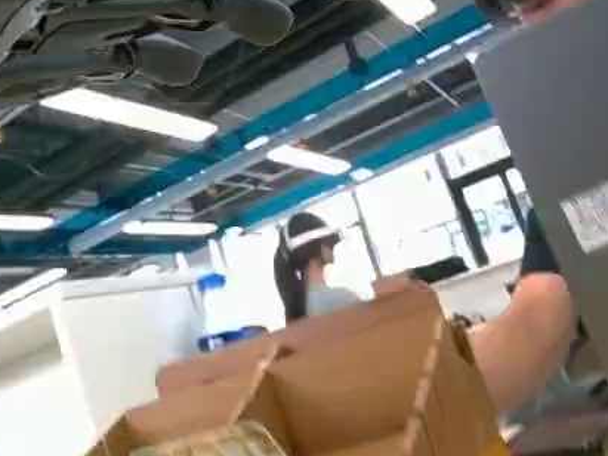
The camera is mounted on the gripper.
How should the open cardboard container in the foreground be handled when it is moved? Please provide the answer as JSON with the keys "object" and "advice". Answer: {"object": "open cardboard container", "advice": "Support it from beneath and keep it upright so that nothing falls out of the open top."}
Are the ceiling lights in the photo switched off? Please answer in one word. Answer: No
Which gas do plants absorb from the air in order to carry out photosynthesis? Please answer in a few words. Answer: Carbon dioxide gas
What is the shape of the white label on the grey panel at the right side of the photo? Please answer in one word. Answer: Rectangular
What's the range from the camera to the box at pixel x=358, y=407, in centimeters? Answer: 31.3 cm
